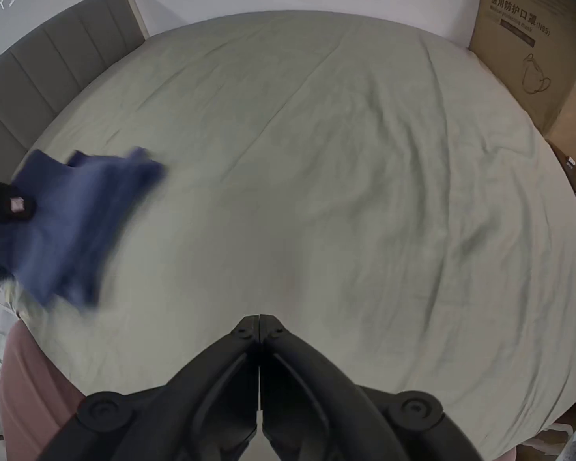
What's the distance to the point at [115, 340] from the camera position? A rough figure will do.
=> 14cm
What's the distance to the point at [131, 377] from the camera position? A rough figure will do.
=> 13cm
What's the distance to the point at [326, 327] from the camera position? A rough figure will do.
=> 15cm
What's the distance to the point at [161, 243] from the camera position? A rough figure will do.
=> 18cm
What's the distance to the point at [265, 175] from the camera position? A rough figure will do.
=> 21cm
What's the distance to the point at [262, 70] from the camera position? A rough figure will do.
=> 31cm
